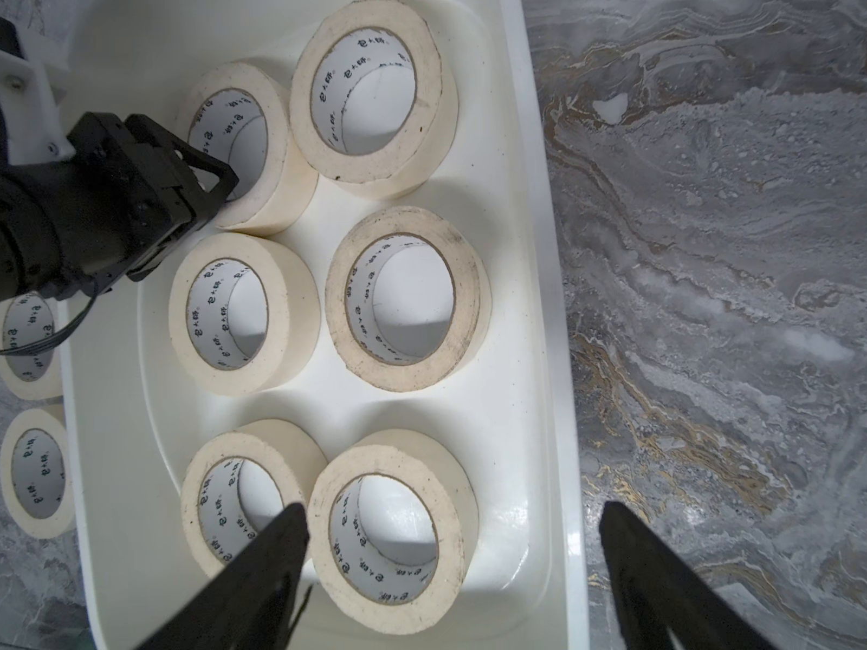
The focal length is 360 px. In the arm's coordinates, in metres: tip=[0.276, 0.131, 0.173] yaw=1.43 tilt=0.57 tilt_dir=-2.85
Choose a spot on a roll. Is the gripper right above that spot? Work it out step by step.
Roll: at (375, 34)
Going straight down, the gripper lands at: (520, 409)
Offset right in the image ≈ -0.097 m
Offset up in the image ≈ 0.242 m
Image right, in the arm's axes = (cos(yaw), sin(yaw)) = (cos(1.43), sin(1.43)) = (0.140, 0.990)
Image up, in the arm's axes = (-sin(yaw), cos(yaw)) = (-0.990, 0.140)
Move = offset right × image right + offset up × image up = -0.097 × (0.140, 0.990) + 0.242 × (-0.990, 0.140) = (-0.253, -0.062) m
Target = tip + move = (0.276, 0.131) + (-0.253, -0.062) = (0.023, 0.069) m
Length of the move = √((-0.253)² + (-0.062)²) = 0.260 m
Lined up (within 0.02 m)? 0.260 ≥ 0.02, so no
